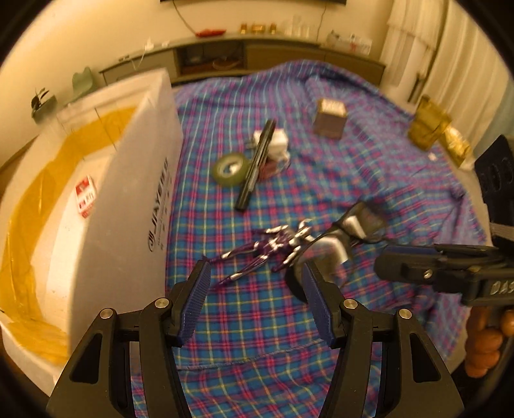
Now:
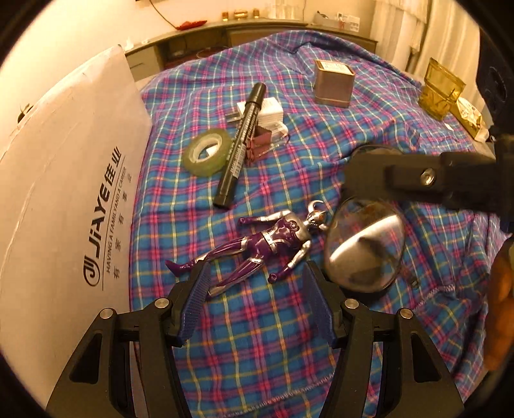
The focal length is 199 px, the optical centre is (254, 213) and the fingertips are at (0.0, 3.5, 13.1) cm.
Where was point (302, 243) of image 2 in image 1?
[294, 248]
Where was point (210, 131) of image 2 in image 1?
[232, 152]
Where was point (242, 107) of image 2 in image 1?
[257, 137]
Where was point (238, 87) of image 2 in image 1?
[254, 115]
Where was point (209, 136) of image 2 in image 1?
[231, 157]
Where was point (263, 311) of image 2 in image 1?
[264, 290]
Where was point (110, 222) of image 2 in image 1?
[161, 211]
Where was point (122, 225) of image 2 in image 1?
[166, 215]
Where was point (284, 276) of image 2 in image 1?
[281, 268]
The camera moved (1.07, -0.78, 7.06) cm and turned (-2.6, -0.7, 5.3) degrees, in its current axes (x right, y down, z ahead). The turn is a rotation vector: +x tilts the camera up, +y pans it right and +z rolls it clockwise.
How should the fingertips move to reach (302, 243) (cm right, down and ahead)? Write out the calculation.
In image 1: (294, 248)
Lens distortion: small
Without the rotation = (294, 248) rotated by (2.6, 0.7, -5.3) degrees = (299, 235)
Disparity in y = 235 - 243 = -8 px, too small to triangulate
Depth ≈ 12.5 cm
Right of the camera ≈ 3.2 cm
Down from the camera ≈ 2.0 cm
From the fingertips = (right, down, depth) - fingertips = (3.2, 2.0, 12.5) - (0.0, 3.5, 13.1) = (3.2, -1.5, -0.6) cm
If I closed now, would that point be between the fingertips? maybe
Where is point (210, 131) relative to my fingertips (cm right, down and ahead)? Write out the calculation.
In image 1: (232, 152)
Lens distortion: too large to triangulate
Depth ≈ 17.3 cm
Right of the camera ≈ -4.1 cm
Down from the camera ≈ -7.7 cm
From the fingertips = (right, down, depth) - fingertips = (-4.1, -7.7, 17.3) - (0.0, 3.5, 13.1) = (-4.1, -11.2, 4.2) cm
If I closed now, would that point be between the fingertips? no
